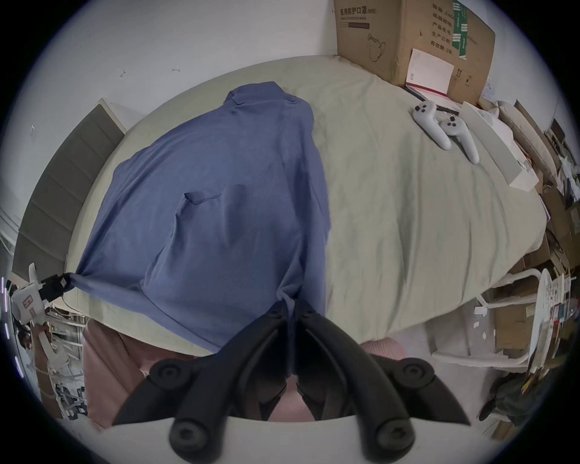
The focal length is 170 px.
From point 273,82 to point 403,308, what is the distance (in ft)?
1.717

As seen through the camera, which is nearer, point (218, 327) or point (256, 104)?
point (218, 327)

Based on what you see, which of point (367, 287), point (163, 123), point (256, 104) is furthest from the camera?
point (163, 123)

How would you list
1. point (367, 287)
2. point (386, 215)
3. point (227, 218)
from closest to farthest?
1. point (367, 287)
2. point (386, 215)
3. point (227, 218)

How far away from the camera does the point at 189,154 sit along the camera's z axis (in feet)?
0.944

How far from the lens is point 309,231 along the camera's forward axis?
17.4 cm

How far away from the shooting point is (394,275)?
5.85 inches

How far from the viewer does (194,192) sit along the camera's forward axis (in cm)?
23.0

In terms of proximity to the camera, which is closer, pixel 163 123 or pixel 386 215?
pixel 386 215

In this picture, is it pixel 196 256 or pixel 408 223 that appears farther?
pixel 196 256

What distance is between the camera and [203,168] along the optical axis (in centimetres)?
25.6

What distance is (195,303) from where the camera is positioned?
0.541 feet

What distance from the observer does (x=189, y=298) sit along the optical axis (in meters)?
0.168

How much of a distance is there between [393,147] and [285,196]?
196 mm

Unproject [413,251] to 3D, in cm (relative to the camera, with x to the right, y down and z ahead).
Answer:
(13.3, 2.0, 15.4)

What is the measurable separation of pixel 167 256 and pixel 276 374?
20.5cm

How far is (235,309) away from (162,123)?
0.733m

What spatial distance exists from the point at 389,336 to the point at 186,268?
239 mm

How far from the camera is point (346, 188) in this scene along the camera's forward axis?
0.198 m

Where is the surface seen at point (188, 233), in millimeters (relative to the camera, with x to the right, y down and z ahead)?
(-134, 2, 202)

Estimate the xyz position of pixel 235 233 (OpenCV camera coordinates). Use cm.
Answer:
(-6.3, 0.1, 19.1)

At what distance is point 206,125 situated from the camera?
0.331 m

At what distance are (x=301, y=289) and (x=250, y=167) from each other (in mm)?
180
